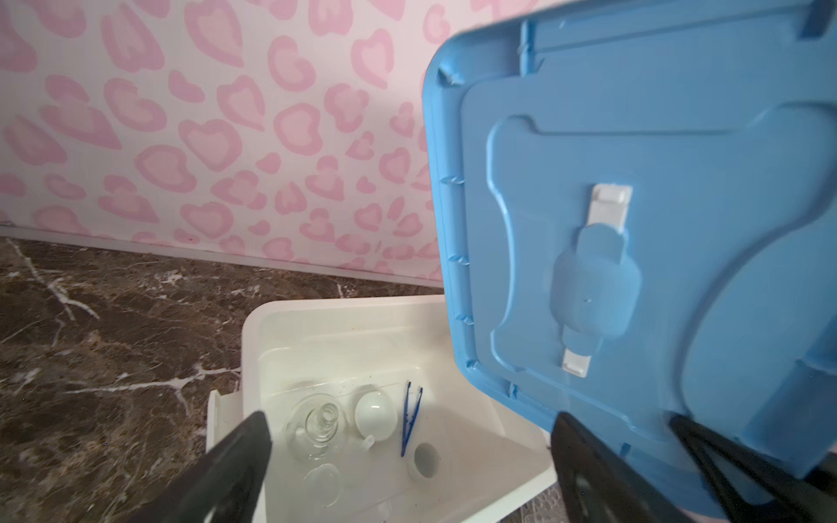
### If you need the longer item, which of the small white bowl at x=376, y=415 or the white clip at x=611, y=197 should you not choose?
The white clip.

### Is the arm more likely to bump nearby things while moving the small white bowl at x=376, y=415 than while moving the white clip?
Yes.

